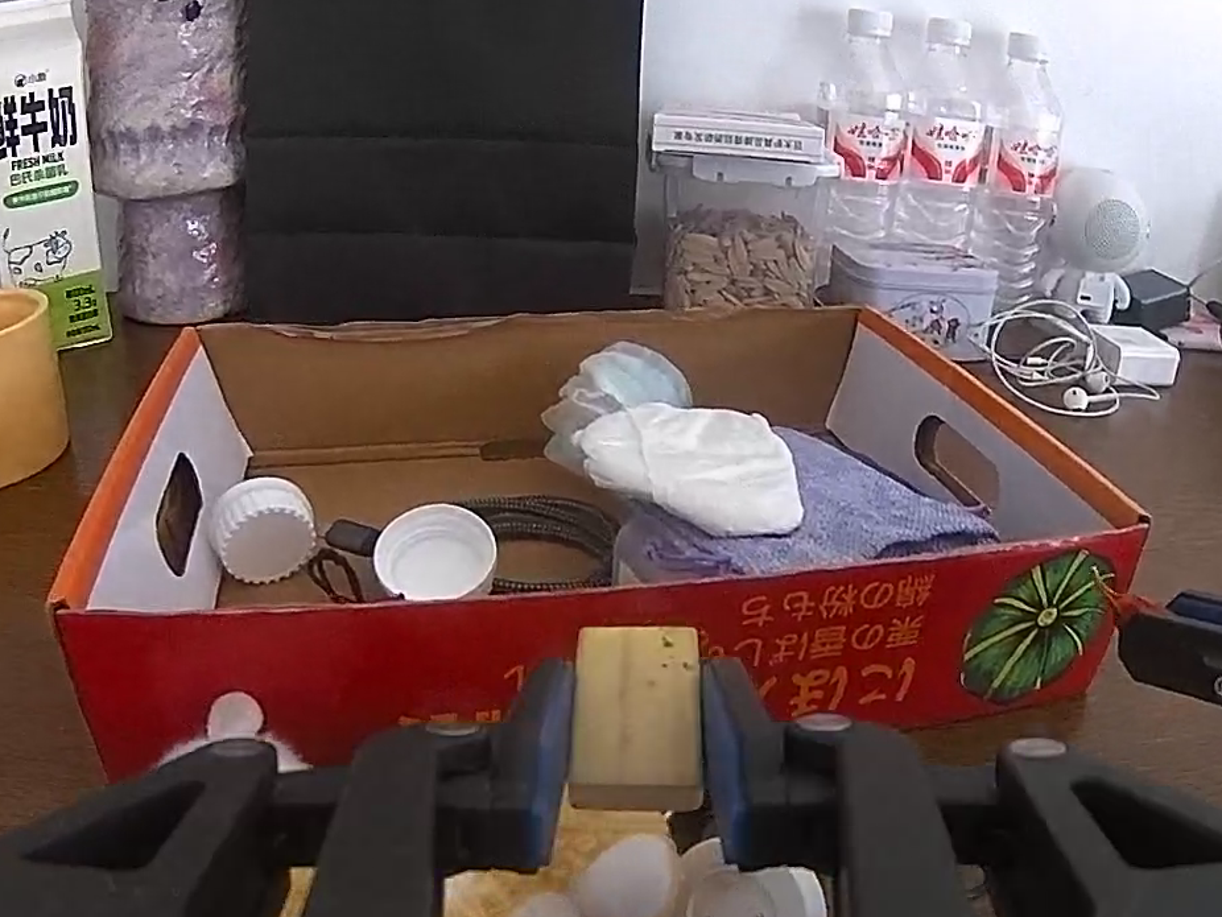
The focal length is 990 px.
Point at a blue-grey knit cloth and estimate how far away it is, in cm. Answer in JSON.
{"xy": [861, 515], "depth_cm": 31.2}
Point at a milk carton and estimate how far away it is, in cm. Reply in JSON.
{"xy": [33, 91], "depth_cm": 49.9}
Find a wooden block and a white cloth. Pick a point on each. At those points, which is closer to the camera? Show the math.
Wooden block: at (634, 699), depth ≈ 13.4 cm
White cloth: at (722, 473), depth ≈ 33.0 cm
Depths: 13.4 < 33.0
Answer: wooden block
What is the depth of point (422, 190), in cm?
59.8
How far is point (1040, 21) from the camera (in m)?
0.670
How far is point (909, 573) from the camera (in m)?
0.267
